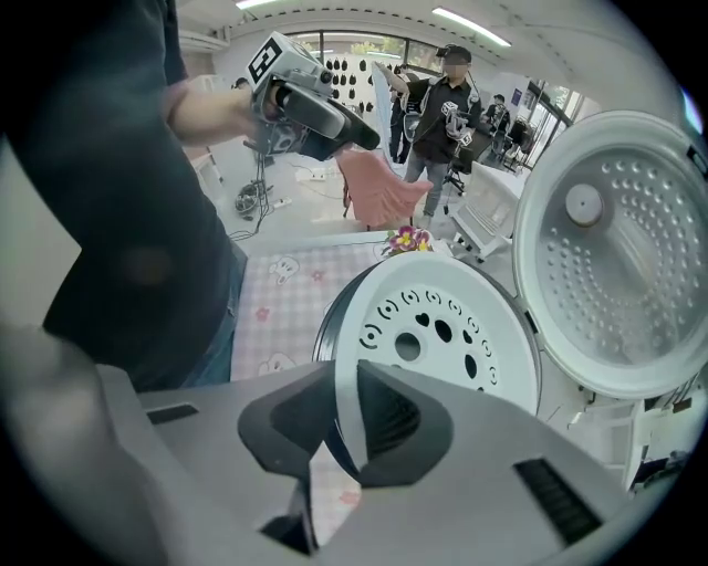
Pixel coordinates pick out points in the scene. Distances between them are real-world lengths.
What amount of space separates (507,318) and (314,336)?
348 millimetres

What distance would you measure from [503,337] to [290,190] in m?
2.649

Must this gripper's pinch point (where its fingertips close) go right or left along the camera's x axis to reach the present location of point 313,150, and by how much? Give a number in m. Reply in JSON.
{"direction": "left", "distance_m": 0.052}

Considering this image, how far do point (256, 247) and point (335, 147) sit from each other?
16.73 inches

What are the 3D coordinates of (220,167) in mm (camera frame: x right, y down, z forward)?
(-2441, -2068, 2215)

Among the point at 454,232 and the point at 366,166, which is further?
the point at 454,232

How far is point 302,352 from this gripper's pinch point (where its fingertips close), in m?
0.278

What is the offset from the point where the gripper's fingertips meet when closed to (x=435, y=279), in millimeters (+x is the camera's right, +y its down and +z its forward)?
(91, -54, 57)

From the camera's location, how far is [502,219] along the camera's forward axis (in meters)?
0.885

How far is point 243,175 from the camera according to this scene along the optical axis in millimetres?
2349

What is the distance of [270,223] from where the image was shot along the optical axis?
5.958 ft

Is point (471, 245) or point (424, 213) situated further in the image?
point (424, 213)

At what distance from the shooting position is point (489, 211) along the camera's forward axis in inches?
37.32

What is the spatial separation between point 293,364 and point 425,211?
1980 mm

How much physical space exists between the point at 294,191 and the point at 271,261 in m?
2.143

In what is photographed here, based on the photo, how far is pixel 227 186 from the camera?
2241 millimetres

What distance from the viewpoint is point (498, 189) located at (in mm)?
838

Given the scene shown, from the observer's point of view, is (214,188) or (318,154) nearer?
(318,154)

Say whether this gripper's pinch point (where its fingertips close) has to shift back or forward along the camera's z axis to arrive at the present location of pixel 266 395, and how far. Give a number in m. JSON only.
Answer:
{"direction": "back", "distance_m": 0.047}

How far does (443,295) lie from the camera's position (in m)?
0.167

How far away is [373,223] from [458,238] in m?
1.085

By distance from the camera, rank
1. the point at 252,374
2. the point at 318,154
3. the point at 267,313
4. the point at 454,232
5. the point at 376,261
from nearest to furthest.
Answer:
the point at 318,154, the point at 252,374, the point at 267,313, the point at 376,261, the point at 454,232

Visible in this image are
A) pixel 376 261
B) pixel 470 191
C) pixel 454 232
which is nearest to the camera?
pixel 376 261

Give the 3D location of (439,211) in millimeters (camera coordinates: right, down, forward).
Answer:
(1107, -885, 1928)

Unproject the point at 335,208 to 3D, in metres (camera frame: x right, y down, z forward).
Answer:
(-0.223, -0.881, 1.946)

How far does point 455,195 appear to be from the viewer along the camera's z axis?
85.97 inches

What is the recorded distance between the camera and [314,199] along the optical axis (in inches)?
80.22
